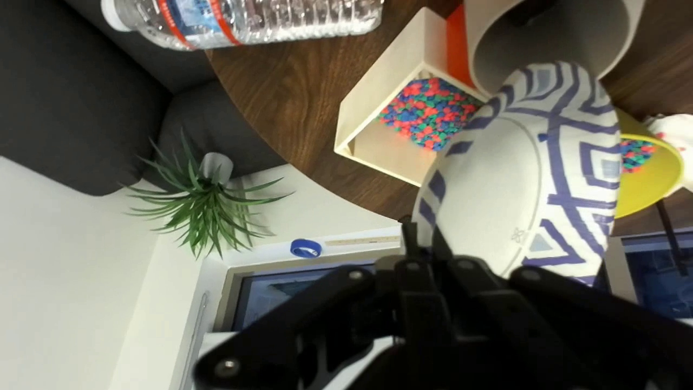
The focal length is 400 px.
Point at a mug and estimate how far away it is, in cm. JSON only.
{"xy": [568, 40], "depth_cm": 23.9}
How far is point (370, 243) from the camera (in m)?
1.057
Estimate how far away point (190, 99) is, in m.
1.117
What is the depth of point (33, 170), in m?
1.005
